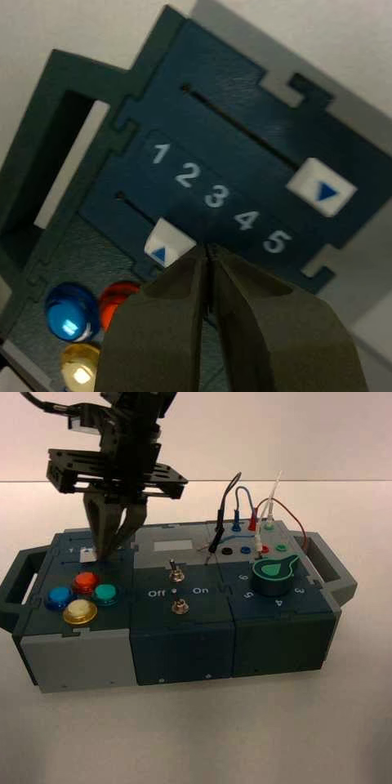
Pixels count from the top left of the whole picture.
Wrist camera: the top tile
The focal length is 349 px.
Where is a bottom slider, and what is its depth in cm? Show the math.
Pixel: (168, 244)
Opposite edges: (156, 262), (178, 229)
Size in the image = √((178 - 156)² + (262 - 229)²) = 40 px
True size ≈ 1.7 cm
Distance = focal length · true size / size in the image = 349 · 1.7 / 40 = 14.8 cm
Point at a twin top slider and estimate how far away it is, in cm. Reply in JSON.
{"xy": [322, 188], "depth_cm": 11.5}
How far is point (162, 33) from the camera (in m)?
0.136
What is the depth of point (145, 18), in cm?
22.3
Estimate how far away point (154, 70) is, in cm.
14.0
